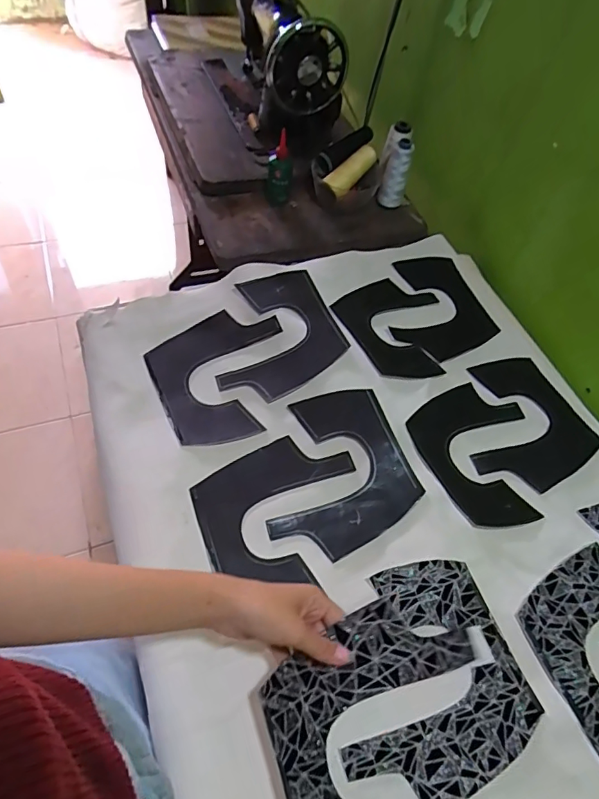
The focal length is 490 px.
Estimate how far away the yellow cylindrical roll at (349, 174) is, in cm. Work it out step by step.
Edge pixels: (330, 189), (375, 150)
True span ~ 10.3 cm
Span in the image = sqrt((375 - 330)**2 + (189 - 150)**2) = 60 px
Distance = focal length * true span / span in the image = 490 * 10.3 / 60 = 84.1 cm
